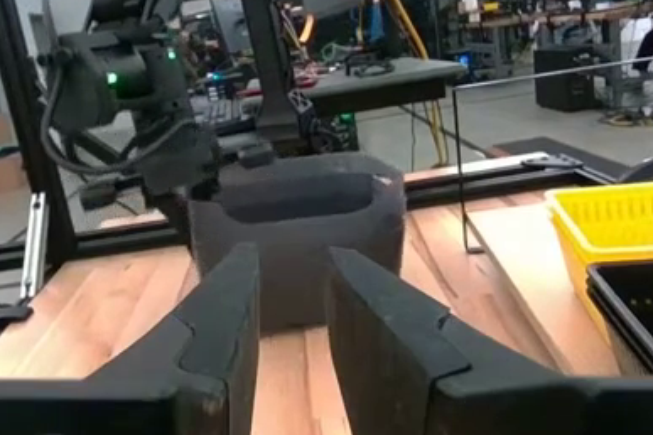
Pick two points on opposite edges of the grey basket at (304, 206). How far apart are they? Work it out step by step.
Physical size ≈ 19.0 cm
Edges: (195, 256), (404, 230)
Apparent size = √((404 − 195)² + (256 − 230)²) = 211 px
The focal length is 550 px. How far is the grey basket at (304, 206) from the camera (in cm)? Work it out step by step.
Depth = focal length × physical size ÷ apparent size = 550 × 19.0 ÷ 211 = 49.5 cm
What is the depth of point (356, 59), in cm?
138.4
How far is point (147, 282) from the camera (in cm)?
68.3
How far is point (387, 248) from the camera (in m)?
0.489
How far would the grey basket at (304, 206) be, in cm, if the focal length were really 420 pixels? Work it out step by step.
Depth = focal length × physical size ÷ apparent size = 420 × 19.0 ÷ 211 = 37.8 cm
